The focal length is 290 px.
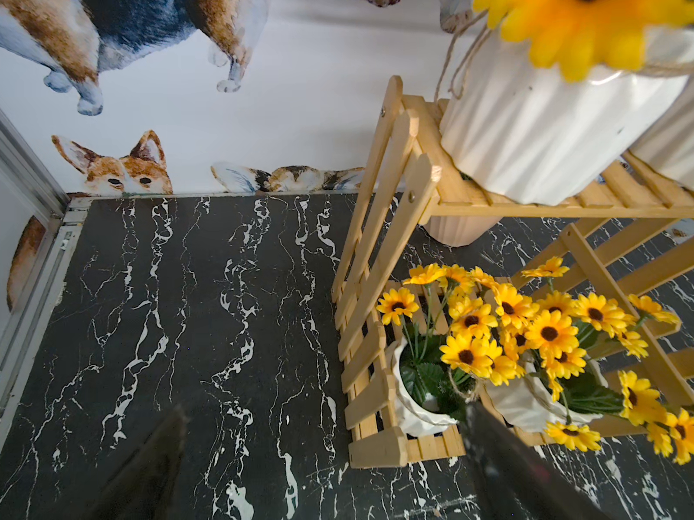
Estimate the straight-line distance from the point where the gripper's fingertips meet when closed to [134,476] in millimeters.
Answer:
52

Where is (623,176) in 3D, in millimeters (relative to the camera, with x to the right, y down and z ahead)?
(179, -51, 203)

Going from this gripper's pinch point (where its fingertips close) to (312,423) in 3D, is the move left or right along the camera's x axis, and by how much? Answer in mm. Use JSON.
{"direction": "left", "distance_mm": 34}

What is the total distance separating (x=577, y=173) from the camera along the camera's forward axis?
0.154 m

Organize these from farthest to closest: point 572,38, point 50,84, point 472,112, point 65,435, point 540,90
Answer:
1. point 50,84
2. point 65,435
3. point 472,112
4. point 540,90
5. point 572,38

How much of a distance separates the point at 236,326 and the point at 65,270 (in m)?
0.252

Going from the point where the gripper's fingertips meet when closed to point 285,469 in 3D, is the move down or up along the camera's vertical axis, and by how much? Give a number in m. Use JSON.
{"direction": "down", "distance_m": 0.162}

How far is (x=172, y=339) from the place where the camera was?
0.356 meters

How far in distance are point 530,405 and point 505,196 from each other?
25.5 centimetres

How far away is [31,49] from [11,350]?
33.4 centimetres

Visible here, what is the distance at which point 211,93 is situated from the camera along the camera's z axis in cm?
37.8

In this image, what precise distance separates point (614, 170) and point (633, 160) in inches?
1.06

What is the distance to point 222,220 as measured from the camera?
1.527ft

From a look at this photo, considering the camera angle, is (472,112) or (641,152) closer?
(472,112)

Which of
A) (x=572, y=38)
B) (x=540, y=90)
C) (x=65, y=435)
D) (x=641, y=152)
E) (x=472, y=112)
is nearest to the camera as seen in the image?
(x=572, y=38)

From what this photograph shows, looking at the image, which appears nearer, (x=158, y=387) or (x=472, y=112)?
(x=472, y=112)

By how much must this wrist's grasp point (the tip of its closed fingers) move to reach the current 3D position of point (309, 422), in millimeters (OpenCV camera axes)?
(-38, 128, 243)

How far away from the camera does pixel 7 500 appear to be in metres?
0.252

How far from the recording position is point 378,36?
378 millimetres

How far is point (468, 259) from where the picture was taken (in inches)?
20.35

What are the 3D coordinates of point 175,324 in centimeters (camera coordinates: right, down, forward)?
(-22.5, 7.9, 36.5)

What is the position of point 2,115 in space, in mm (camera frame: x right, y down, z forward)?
(-439, -173, 332)

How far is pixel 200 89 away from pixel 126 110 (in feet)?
0.342

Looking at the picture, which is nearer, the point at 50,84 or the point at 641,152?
the point at 641,152

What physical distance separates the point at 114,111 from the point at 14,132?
13.4 cm

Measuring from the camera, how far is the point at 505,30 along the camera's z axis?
0.377ft

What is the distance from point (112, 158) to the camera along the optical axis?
413mm
